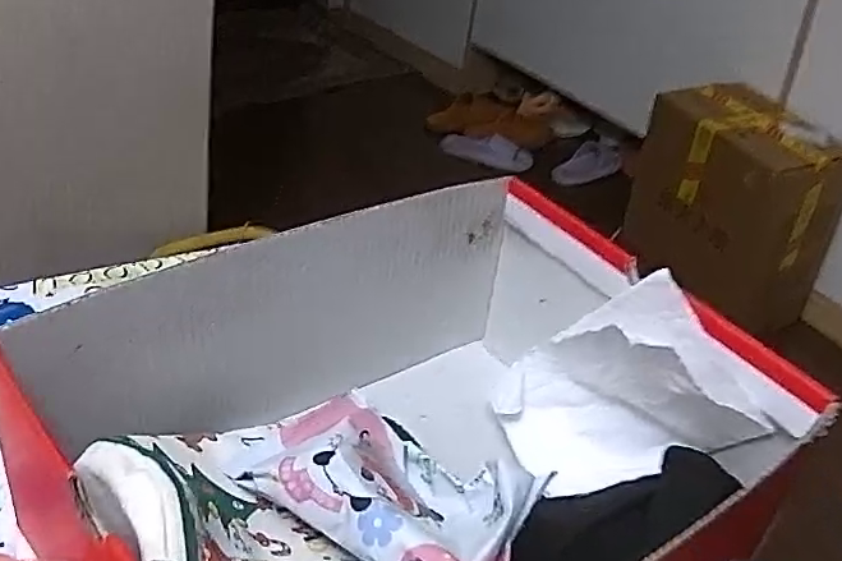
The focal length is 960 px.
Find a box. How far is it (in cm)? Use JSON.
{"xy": [736, 201], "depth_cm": 177.1}
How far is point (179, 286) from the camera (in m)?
0.390
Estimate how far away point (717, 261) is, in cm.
186.4
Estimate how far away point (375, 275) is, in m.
0.466
